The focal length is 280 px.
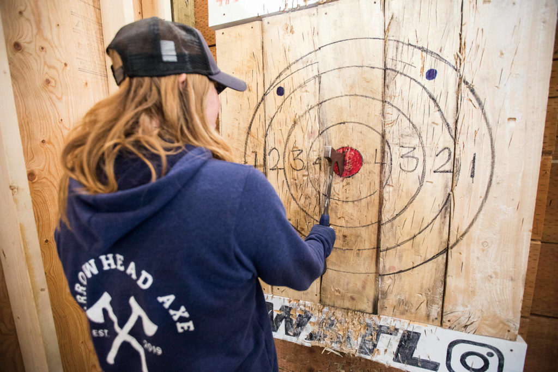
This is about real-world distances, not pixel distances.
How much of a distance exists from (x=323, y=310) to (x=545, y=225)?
2.75 ft

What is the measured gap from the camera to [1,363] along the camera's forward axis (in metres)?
1.14

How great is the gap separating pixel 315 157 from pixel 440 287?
24.5 inches

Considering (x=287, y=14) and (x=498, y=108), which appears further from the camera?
(x=287, y=14)

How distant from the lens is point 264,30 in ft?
3.52

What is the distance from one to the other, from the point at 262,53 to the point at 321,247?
78 centimetres

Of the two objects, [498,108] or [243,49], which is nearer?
[498,108]

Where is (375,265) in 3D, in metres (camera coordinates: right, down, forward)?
(0.35, 0.29, 1.02)

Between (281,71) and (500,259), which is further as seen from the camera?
(281,71)

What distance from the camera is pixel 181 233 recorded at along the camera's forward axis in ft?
1.66

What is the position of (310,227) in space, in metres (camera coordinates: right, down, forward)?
(0.12, 0.16, 1.10)

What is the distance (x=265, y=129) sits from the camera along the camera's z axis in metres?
1.13

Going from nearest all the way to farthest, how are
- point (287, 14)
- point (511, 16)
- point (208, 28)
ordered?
1. point (511, 16)
2. point (287, 14)
3. point (208, 28)

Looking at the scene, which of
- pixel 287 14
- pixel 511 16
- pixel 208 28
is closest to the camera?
pixel 511 16

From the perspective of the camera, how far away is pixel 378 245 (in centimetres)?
100

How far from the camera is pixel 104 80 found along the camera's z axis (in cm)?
119

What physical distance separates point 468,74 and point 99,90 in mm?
1382

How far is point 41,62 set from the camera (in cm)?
105

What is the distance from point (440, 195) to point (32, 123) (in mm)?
1509

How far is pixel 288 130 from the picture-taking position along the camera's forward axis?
42.8 inches

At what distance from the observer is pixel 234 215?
0.52 metres

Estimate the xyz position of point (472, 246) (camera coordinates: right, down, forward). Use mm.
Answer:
(620, 194, 893)

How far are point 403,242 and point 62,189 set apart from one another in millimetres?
994
